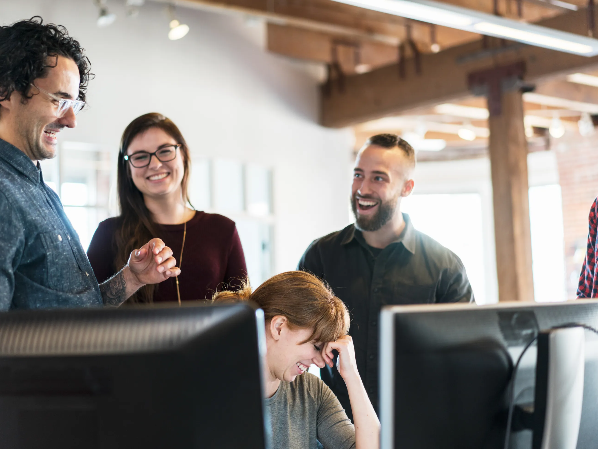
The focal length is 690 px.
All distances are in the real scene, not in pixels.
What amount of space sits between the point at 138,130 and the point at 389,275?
0.98 m

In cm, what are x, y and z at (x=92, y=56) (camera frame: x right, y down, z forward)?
(-142, -115, 471)

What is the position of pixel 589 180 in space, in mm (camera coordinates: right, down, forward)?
(3241, -487, 7734)

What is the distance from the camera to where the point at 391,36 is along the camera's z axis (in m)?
5.68

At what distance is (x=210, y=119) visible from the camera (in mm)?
5402

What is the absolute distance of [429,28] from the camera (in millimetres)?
5787

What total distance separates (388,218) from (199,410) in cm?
172

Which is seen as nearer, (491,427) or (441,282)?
(491,427)

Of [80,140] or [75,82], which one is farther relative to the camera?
[80,140]

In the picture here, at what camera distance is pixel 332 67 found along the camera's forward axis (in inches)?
244

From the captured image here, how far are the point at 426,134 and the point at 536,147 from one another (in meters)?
1.30

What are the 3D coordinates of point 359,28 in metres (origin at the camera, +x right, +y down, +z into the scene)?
(0.48, -1.56, 5.50)

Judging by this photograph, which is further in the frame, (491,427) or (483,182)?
(483,182)

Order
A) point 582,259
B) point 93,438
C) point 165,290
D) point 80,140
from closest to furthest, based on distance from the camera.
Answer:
point 93,438 < point 165,290 < point 80,140 < point 582,259

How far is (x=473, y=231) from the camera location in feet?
28.6

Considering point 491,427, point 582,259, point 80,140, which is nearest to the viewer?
point 491,427

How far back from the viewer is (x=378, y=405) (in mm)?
2400

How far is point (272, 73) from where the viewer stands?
234 inches

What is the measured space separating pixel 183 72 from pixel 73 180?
1248 mm

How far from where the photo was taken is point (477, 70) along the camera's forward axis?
5025 millimetres

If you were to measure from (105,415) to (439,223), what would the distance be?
8210mm

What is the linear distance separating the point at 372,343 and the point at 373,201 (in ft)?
1.68

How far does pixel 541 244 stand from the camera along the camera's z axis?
8172mm
